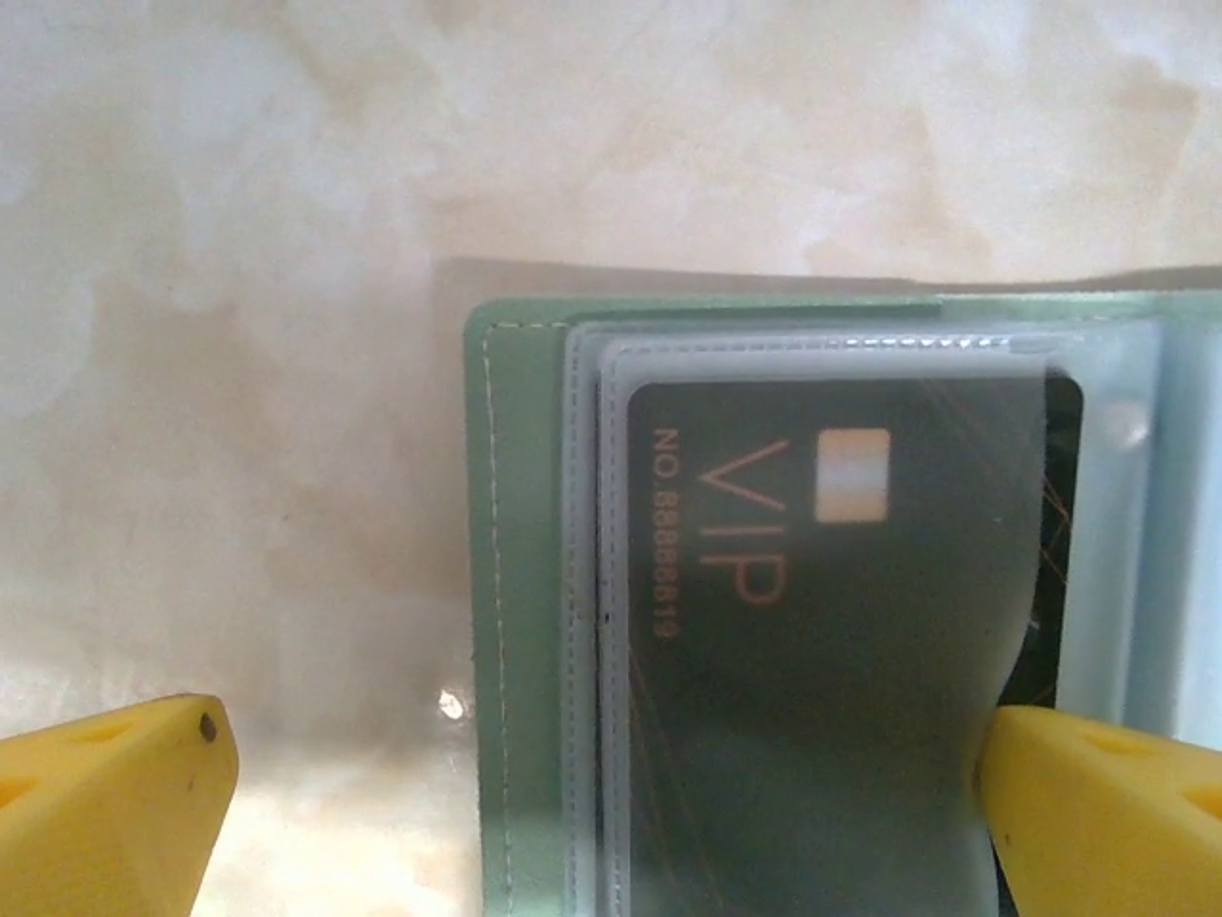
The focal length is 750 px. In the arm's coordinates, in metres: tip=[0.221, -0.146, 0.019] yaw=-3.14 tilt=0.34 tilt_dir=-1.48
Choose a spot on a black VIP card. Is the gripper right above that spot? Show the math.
Black VIP card: pixel (841, 631)
Spot straight below the gripper: (604, 739)
Gap right in the picture ≈ 0.028 m
Gap up in the picture ≈ 0.015 m
Picture right, in the arm's axes = (cos(yaw), sin(yaw)) = (cos(-3.14), sin(-3.14)) = (-1.000, -0.002)
Picture up, in the arm's axes = (-sin(yaw), cos(yaw)) = (0.002, -1.000)
Move = gap right × picture right + gap up × picture up = 0.028 × (-1.000, -0.002) + 0.015 × (0.002, -1.000) = (-0.028, -0.015) m
Goal = tip + move = (0.221, -0.146) + (-0.028, -0.015) = (0.193, -0.161) m
Distance to move = √((-0.028)² + (-0.015)²) = 0.032 m
Lined up (within 0.02 m)? 0.032 ≥ 0.02, so no
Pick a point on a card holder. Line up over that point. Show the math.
Card holder: pixel (520, 574)
Spot straight below the gripper: (604, 739)
Gap right in the picture ≈ -0.010 m
Gap up in the picture ≈ 0.021 m
Picture right, in the arm's axes = (cos(yaw), sin(yaw)) = (cos(-3.14), sin(-3.14)) = (-1.000, -0.002)
Picture up, in the arm's axes = (-sin(yaw), cos(yaw)) = (0.002, -1.000)
Move = gap right × picture right + gap up × picture up = -0.010 × (-1.000, -0.002) + 0.021 × (0.002, -1.000) = (0.010, -0.021) m
Goal = tip + move = (0.221, -0.146) + (0.010, -0.021) = (0.231, -0.167) m
Distance to move = √(0.010² + (-0.021)²) = 0.023 m
Lined up before the move (within 0.02 m)? 0.023 ≥ 0.02, so no
